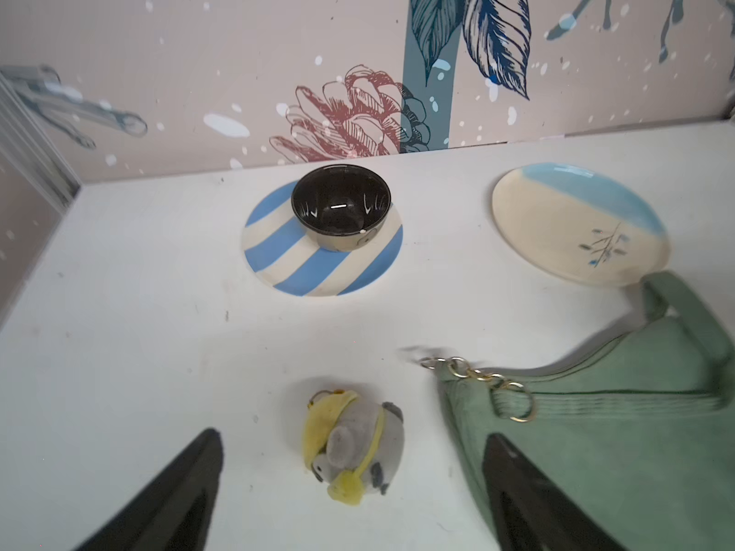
Which would the camera see as farther away: the spot at pixel (464, 229) or the spot at pixel (587, 118)? Reply in plain English. The spot at pixel (587, 118).
What depth does the camera see the spot at pixel (206, 515) at, in m? No need to be exact. Reply in plain English. Roughly 0.08 metres from the viewpoint.
Which sits further from the lens, the spot at pixel (323, 379) or the spot at pixel (375, 272)? Reply in plain English. It's the spot at pixel (375, 272).
How far is the spot at pixel (170, 245) from where the picture was taken, in m? No need to be exact. Reply in plain English. Estimated at 0.38 metres.
